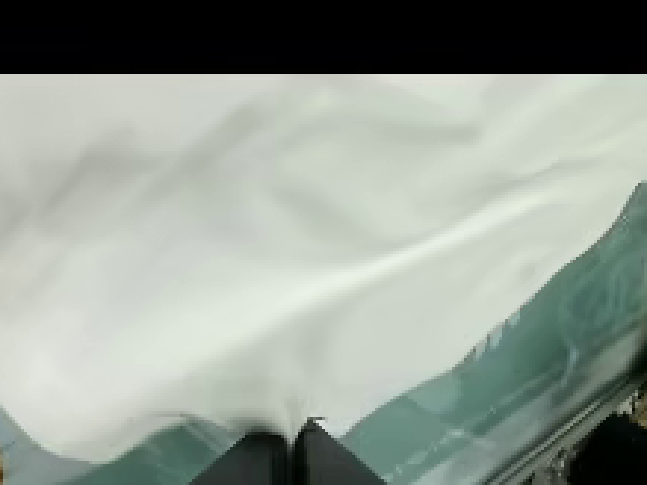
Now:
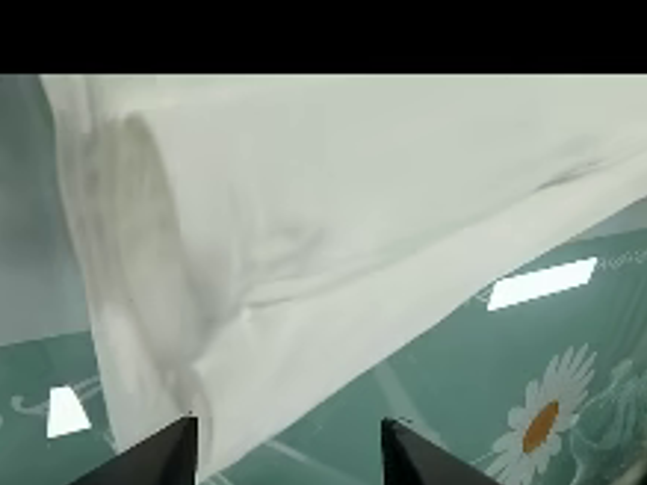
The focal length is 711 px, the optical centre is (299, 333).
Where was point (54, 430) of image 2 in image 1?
out of view
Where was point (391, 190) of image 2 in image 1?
out of view
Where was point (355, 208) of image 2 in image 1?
out of view
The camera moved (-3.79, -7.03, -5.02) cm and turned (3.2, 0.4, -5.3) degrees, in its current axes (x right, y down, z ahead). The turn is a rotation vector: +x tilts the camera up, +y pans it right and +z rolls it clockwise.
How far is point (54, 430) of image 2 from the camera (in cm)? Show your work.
Match in image 1: out of view, so can't triangulate
Estimated depth ~ 19.7 cm
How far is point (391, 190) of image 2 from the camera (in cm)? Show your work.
Match in image 1: out of view, so can't triangulate
Estimated depth ~ 25.2 cm
